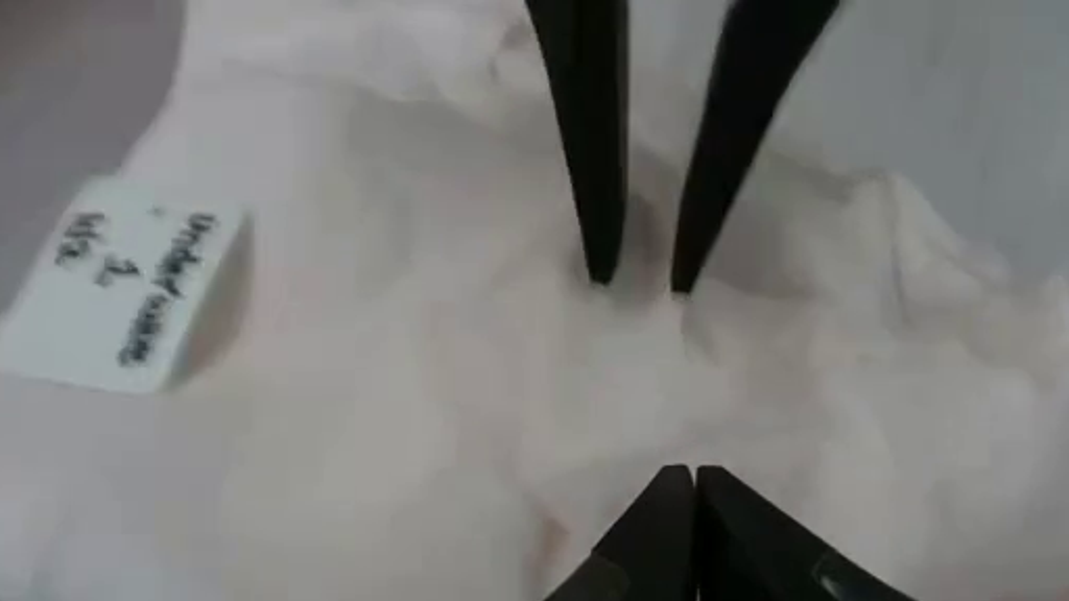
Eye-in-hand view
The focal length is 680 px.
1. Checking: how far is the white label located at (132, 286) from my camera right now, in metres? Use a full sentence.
The depth of the white label located at (132, 286) is 0.134 metres.
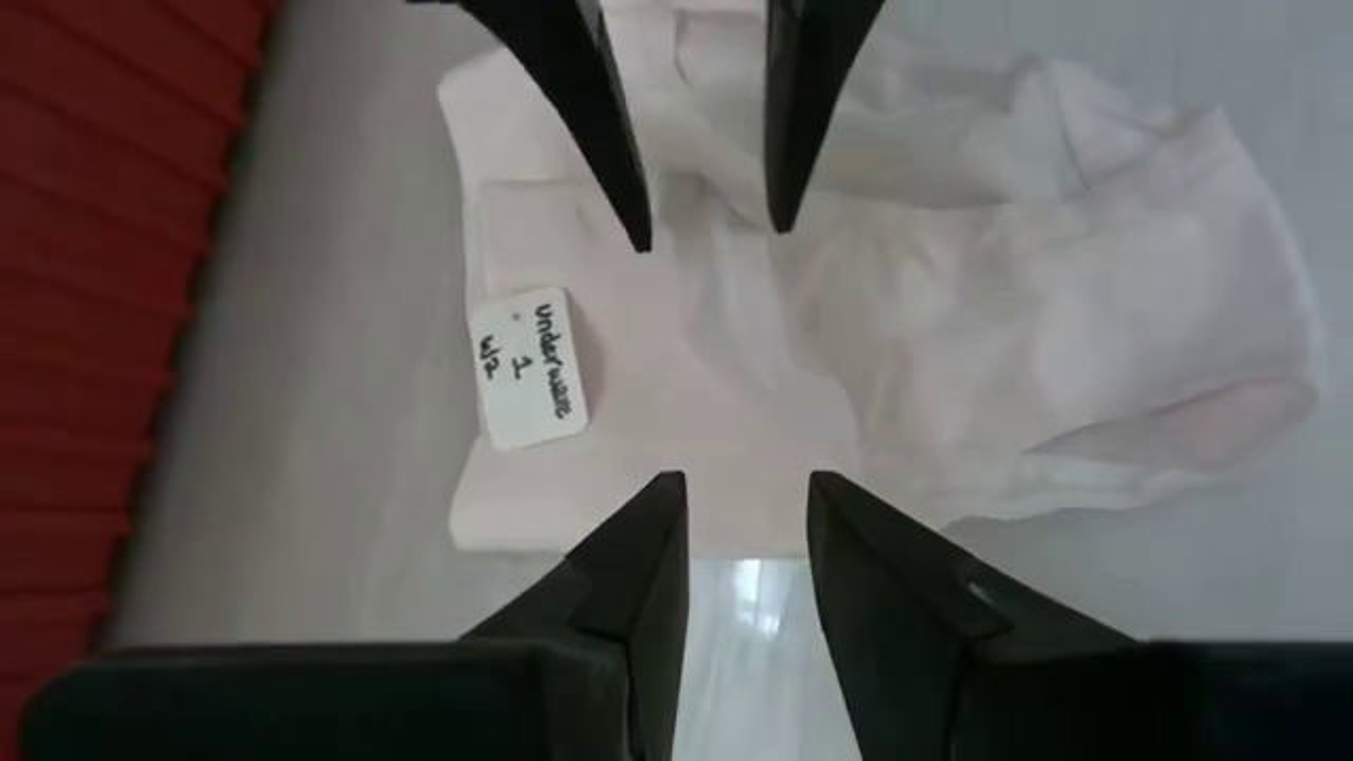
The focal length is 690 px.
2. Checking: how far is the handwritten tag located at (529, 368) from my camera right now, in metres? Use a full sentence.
The depth of the handwritten tag located at (529, 368) is 0.210 metres.
